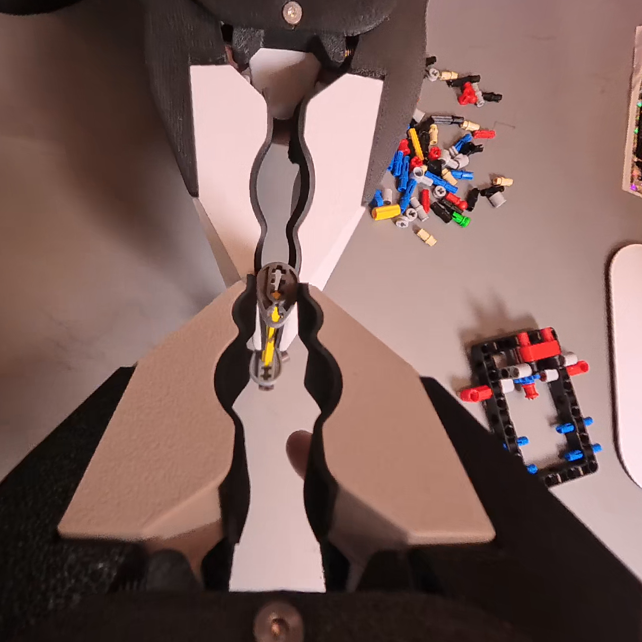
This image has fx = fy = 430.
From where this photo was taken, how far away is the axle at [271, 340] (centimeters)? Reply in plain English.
The estimated depth of the axle at [271, 340] from the camera is 16.0 cm.
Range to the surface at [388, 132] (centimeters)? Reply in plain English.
Along the camera's viewing axis, the surface at [388, 132] is 15.0 cm out.
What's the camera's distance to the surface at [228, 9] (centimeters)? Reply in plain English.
The distance between the lens and the surface at [228, 9] is 12.9 cm.
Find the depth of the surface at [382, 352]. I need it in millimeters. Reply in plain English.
The range from the camera to the surface at [382, 352] is 104 mm.
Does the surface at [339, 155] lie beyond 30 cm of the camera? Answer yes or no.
No.
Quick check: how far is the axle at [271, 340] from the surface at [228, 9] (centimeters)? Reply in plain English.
The estimated distance from the surface at [228, 9] to the axle at [271, 340] is 10.7 cm.
